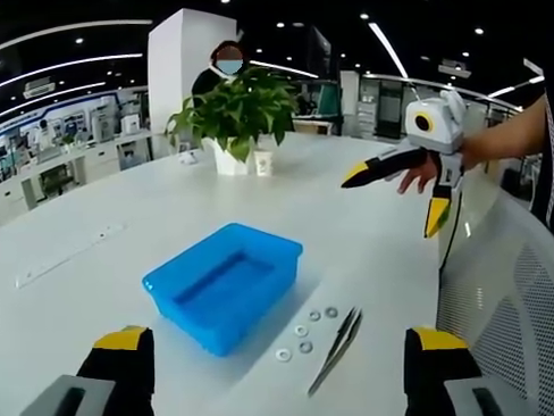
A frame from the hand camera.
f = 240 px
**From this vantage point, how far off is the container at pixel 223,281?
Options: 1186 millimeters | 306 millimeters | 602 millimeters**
306 millimeters

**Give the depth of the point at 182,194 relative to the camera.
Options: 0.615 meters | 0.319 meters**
0.615 meters

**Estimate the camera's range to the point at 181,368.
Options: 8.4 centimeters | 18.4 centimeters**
18.4 centimeters

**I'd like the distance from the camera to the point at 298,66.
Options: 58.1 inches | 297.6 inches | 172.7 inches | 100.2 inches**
172.7 inches

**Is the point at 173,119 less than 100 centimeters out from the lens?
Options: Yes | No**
Yes

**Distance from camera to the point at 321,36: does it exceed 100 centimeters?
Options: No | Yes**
Yes

